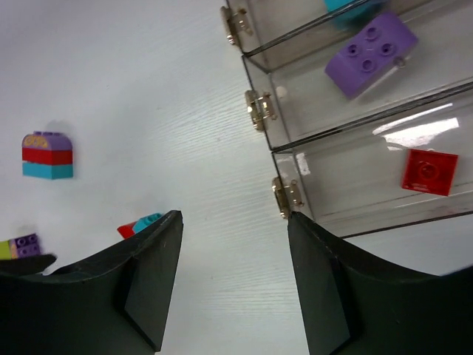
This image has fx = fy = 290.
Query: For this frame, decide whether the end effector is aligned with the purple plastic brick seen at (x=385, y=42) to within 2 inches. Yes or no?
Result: no
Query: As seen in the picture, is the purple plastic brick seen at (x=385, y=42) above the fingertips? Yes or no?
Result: Yes.
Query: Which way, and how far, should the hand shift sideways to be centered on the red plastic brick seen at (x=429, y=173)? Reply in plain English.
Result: Roughly 5.9 inches to the right for the red plastic brick seen at (x=429, y=173).
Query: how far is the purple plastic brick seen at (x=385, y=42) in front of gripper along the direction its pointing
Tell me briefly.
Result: Estimated 5.0 inches.
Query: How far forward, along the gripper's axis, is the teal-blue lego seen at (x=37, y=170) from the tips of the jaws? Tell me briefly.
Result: Approximately 7.1 inches.
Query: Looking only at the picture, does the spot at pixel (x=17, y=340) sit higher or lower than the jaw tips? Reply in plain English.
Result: In the picture, the spot at pixel (x=17, y=340) appears lower than the jaw tips.
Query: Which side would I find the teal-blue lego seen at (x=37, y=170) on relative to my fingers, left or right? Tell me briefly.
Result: Easy: left.
